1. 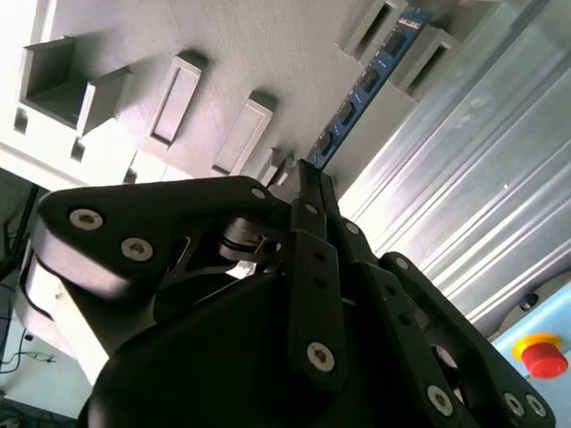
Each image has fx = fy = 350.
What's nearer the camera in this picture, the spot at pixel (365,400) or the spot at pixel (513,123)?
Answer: The spot at pixel (365,400) is the nearer one.
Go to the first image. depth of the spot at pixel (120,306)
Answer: It's roughly 7.2 centimeters from the lens.
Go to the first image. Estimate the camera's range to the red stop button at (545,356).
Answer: Roughly 26.6 centimeters from the viewpoint.
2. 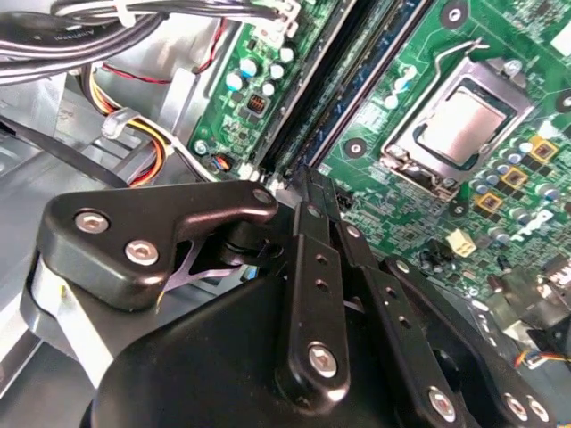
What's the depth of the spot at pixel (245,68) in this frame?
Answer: Depth: 16.8 centimeters.
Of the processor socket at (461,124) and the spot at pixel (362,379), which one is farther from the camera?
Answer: The processor socket at (461,124), I'd say.
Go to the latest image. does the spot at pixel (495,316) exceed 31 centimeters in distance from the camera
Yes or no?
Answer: No
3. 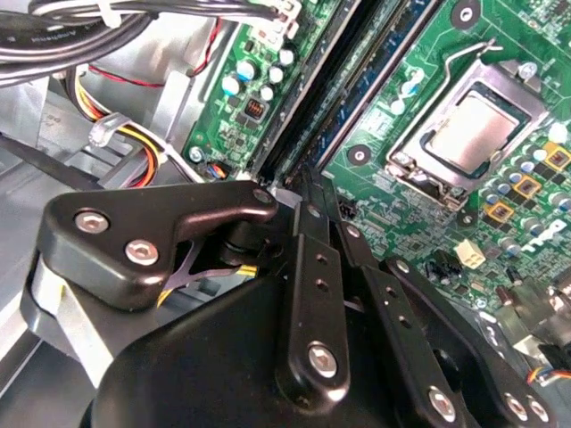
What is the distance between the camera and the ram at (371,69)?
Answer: About 15.7 centimeters.
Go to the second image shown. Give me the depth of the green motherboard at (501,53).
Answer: 16.5 centimeters, roughly.
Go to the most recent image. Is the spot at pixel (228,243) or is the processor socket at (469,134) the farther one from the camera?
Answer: The processor socket at (469,134) is further away.
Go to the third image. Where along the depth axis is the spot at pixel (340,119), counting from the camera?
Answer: The depth is 16.9 centimeters.
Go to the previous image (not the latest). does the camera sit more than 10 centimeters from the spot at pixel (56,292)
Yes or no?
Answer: No
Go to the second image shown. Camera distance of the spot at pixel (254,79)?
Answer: It's roughly 17.4 centimeters from the lens.
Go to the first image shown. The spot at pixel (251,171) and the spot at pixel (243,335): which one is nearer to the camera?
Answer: Closer: the spot at pixel (243,335)
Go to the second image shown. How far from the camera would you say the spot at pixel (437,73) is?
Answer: Depth: 16.8 centimeters.
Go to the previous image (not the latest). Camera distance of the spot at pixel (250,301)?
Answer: The depth is 8.0 centimeters.
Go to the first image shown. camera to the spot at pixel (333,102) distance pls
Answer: I'd say 21.7 centimeters.
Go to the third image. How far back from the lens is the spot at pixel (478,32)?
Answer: The camera is 15.0 centimeters from the spot at pixel (478,32).
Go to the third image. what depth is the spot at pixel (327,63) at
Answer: Roughly 15.8 centimeters from the viewpoint.
